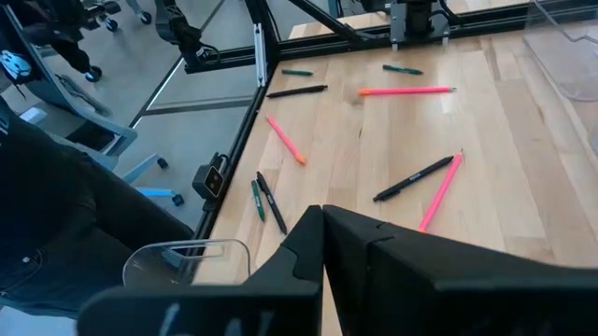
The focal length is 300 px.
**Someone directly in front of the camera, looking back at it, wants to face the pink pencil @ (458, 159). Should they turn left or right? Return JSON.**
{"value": "left"}

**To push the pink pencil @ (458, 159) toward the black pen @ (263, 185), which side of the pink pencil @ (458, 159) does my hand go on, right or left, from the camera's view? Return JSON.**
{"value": "right"}

